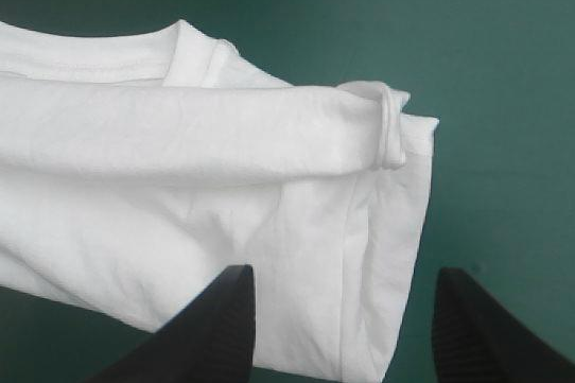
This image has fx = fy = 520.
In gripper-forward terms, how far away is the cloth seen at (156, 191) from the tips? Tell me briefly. Roughly 14.0 cm ahead of the tips.
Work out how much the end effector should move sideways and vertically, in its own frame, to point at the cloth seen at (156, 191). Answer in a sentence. Move the gripper 9.3 cm left and 3.2 cm down.
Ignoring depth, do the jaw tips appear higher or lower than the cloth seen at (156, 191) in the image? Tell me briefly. The jaw tips are lower in the image.
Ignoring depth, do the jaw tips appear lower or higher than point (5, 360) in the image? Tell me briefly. In the image, the jaw tips appear higher than point (5, 360).
